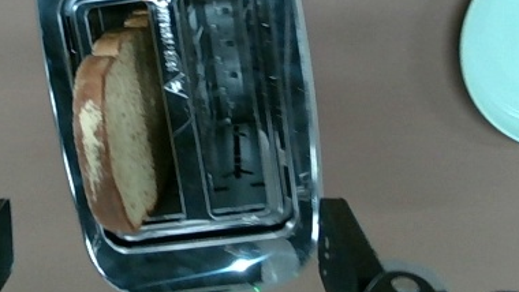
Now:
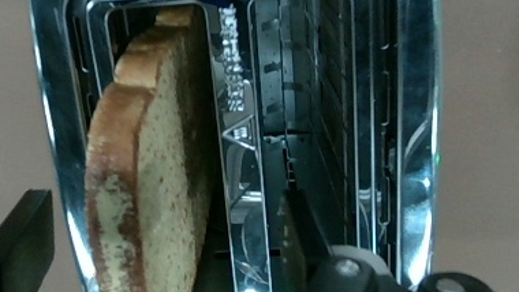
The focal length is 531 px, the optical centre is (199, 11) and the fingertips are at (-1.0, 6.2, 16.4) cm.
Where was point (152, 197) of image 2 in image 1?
[116, 120]
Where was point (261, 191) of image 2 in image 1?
[194, 129]
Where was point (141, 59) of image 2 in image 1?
[109, 40]
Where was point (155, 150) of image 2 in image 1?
[118, 93]
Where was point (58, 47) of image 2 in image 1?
[56, 35]
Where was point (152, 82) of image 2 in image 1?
[115, 51]
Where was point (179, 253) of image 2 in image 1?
[140, 171]
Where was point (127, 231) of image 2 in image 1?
[99, 135]
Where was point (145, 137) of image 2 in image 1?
[110, 81]
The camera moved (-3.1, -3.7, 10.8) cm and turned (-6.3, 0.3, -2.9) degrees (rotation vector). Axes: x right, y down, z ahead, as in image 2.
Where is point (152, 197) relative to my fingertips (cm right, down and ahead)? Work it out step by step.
In image 1: (116, 120)
Lens distortion: small
Without the rotation = (116, 120) rotated by (6.3, -0.3, 2.9) degrees = (111, 56)
Disparity in y = 56 - 197 = -141 px
Pixels from centre = 56 - 11 = 45 px
Depth = (focal length * move down - pixels from centre * move ahead) / disparity = (531 * (-3.7) - 45 * 10.8) / (-141) = (-1964.7 - 486) / (-141) = -2450.7 / (-141) = 17.4 cm
Right of the camera = (x - centre x) * depth / focal length = (152 - 199) * 17.4 / 531 = -1.5 cm
Down from the camera = (y - centre y) * depth / focal length = (197 - 11) * 17.4 / 531 = 6.1 cm
Offset = (right, down, depth) - fingertips = (-1.5, 6.1, 17.4) - (-1.0, 6.2, 16.4) = (-0.5, -0.1, 1.0) cm
Between the fingers? maybe
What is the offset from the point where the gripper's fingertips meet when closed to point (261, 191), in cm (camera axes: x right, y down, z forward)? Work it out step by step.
In image 1: (194, 129)
Lens distortion: small
Without the rotation = (194, 129) rotated by (6.3, -0.3, 2.9) degrees = (187, 69)
Disparity in y = 69 - 191 = -122 px
Pixels from centre = 69 - 11 = 58 px
Depth = (focal length * move down - pixels from centre * move ahead) / disparity = (531 * (-3.7) - 58 * 10.8) / (-122) = (-1964.7 - 626.4) / (-122) = -2591.1 / (-122) = 21.2 cm
Right of the camera = (x - centre x) * depth / focal length = (261 - 199) * 21.2 / 531 = 2.5 cm
Down from the camera = (y - centre y) * depth / focal length = (191 - 11) * 21.2 / 531 = 7.2 cm
Offset = (right, down, depth) - fingertips = (2.5, 7.2, 21.2) - (-1.0, 6.2, 16.4) = (3.5, 1.0, 4.8) cm
Between the fingers? no
